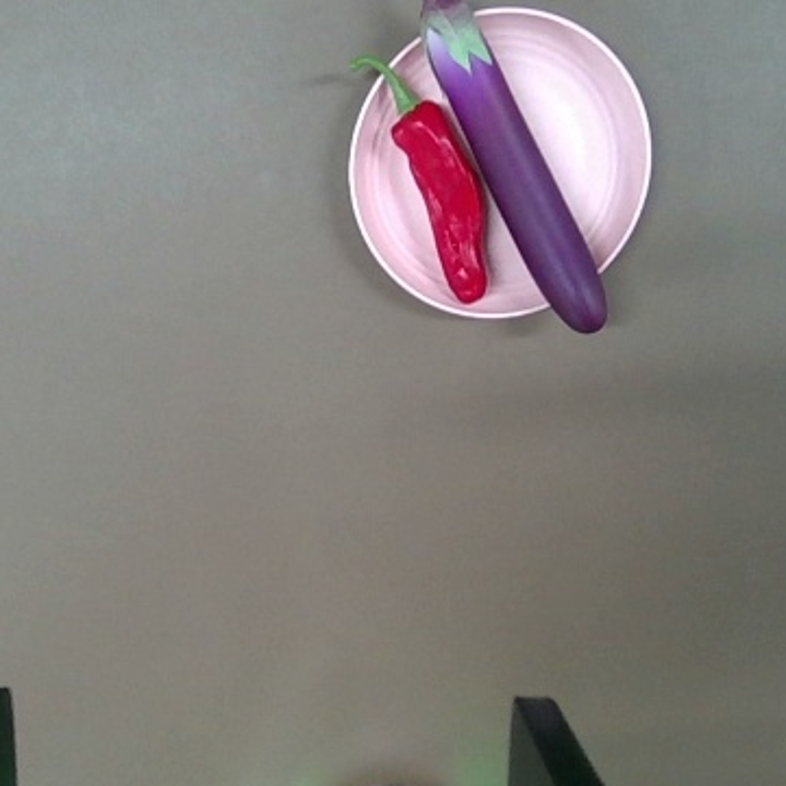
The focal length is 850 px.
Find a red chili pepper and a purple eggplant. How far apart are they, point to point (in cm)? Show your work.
Red chili pepper: at (443, 168), depth ≈ 54.6 cm
Purple eggplant: at (519, 179), depth ≈ 53.1 cm
Gap in the image plane ≈ 4.7 cm
Depth gap = 54.6 - 53.1 = 1.5 cm
Distance = √(gap in the image plane² + depth gap²) = √(4.7² + 1.5²) = 4.9 cm
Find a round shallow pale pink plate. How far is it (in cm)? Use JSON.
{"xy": [578, 96], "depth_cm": 55.9}
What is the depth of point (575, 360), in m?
0.62
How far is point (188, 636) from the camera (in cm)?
70.8
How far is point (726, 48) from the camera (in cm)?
55.1
